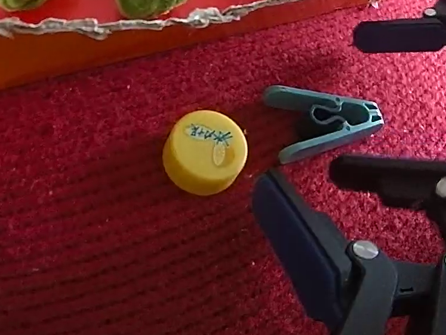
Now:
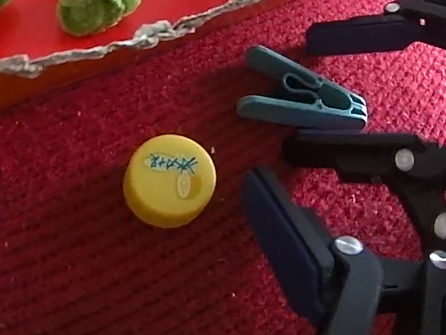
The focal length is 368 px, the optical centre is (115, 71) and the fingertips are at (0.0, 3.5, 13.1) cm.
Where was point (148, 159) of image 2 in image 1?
[189, 128]
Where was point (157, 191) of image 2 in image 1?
[195, 157]
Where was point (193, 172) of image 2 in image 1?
[228, 144]
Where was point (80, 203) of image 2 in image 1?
[122, 164]
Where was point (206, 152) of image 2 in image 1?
[240, 130]
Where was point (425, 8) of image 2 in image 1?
out of view
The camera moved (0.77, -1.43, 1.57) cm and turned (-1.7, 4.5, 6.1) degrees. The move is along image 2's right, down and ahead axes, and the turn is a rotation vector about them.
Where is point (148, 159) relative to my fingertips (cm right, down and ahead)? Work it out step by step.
Match in image 1: (189, 128)
Lens distortion: small
Corrected for the turn = (189, 128) rotated by (1.7, -4.5, -6.1) degrees = (164, 110)
Disparity in y = 110 - 159 = -49 px
Pixels from centre = 110 - 71 = 39 px
Depth = (focal length * move down - pixels from centre * move ahead) / disparity = (368 * (-1.43) - 39 * 1.57) / (-49) = (-526.24 - 61.23) / (-49) = -587.47 / (-49) = 12.0 cm
Right of the camera = (x - centre x) * depth / focal length = (148 - 115) * 12.0 / 368 = 1.1 cm
Down from the camera = (y - centre y) * depth / focal length = (159 - 71) * 12.0 / 368 = 2.9 cm
From the fingertips = (right, down, depth) - fingertips = (1.1, 2.9, 12.0) - (0.0, 3.5, 13.1) = (1.1, -0.6, -1.1) cm
Would the fingertips close on that exact spot? yes
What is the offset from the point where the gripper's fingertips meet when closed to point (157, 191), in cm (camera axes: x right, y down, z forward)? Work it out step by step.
Match in image 1: (195, 157)
Lens distortion: small
Corrected for the turn = (195, 157) rotated by (1.7, -4.5, -6.1) degrees = (173, 137)
Disparity in y = 137 - 191 = -54 px
Pixels from centre = 137 - 71 = 66 px
Depth = (focal length * move down - pixels from centre * move ahead) / disparity = (368 * (-1.43) - 66 * 1.57) / (-54) = (-526.24 - 103.62) / (-54) = -629.86 / (-54) = 11.7 cm
Right of the camera ≈ 1.4 cm
Down from the camera ≈ 4.0 cm
From the fingertips = (right, down, depth) - fingertips = (1.4, 4.0, 11.7) - (0.0, 3.5, 13.1) = (1.4, 0.5, -1.4) cm
Would the fingertips close on that exact spot? yes
